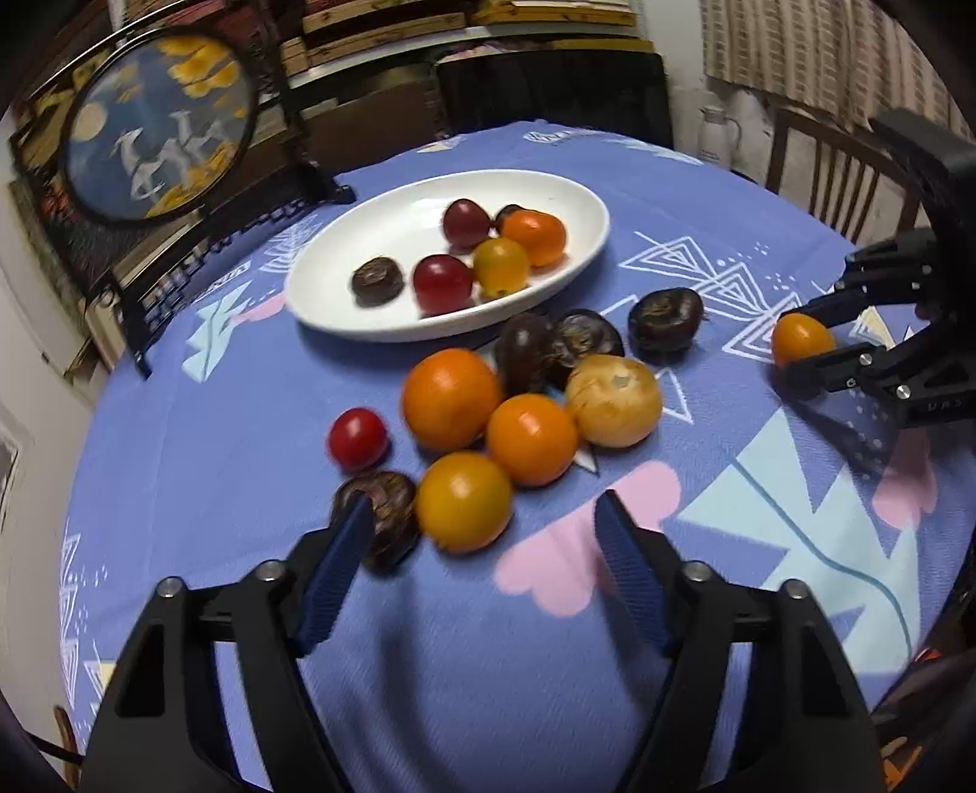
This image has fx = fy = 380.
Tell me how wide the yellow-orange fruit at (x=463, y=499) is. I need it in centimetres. 3.6 centimetres
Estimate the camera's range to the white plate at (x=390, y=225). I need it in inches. 13.2 inches
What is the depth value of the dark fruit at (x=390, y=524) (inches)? 5.3 inches
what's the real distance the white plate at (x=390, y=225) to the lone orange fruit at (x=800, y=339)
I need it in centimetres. 34.9 centimetres
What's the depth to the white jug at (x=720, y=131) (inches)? 34.8 inches
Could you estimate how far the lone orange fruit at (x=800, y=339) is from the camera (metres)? 0.135 metres
